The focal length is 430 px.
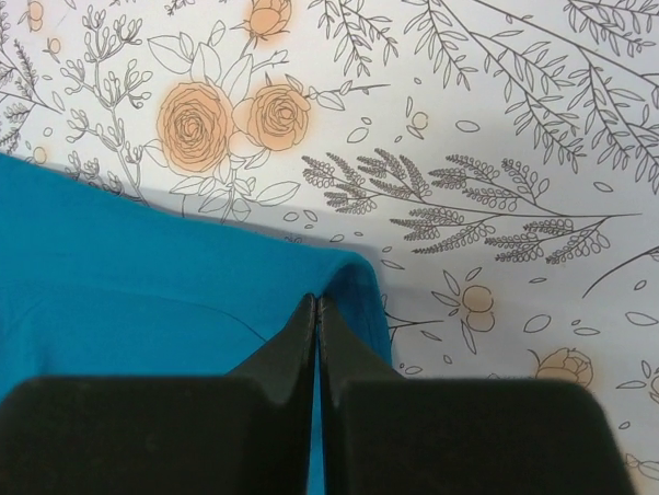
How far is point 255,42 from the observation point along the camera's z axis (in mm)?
171

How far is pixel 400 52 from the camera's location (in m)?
0.154

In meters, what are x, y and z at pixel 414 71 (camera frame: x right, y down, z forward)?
(0.030, -0.063, 0.153)

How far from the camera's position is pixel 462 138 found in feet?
0.495

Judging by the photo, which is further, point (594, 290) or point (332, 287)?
point (332, 287)

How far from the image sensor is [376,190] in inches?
6.44

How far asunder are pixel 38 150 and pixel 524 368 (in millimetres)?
248

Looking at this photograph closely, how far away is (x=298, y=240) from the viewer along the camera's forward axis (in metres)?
0.177

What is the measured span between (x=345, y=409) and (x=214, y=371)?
0.182 meters

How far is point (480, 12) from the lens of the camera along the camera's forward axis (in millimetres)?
144

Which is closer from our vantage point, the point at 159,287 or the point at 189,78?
the point at 189,78

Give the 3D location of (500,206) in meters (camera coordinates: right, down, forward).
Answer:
(0.059, -0.014, 0.150)

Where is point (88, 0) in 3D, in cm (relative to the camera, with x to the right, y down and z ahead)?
(-11.2, -11.4, 19.5)

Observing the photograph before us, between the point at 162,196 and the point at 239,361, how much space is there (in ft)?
0.275

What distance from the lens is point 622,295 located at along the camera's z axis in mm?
142

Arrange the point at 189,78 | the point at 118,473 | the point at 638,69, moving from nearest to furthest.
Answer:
the point at 118,473 < the point at 638,69 < the point at 189,78

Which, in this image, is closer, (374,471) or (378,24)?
(374,471)

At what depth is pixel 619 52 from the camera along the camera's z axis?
133 millimetres

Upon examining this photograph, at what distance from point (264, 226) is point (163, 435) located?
153 millimetres

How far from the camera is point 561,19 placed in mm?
136

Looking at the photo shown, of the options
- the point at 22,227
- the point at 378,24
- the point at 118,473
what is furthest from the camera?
the point at 22,227

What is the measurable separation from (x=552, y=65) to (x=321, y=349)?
0.119 metres

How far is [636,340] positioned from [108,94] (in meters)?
0.236
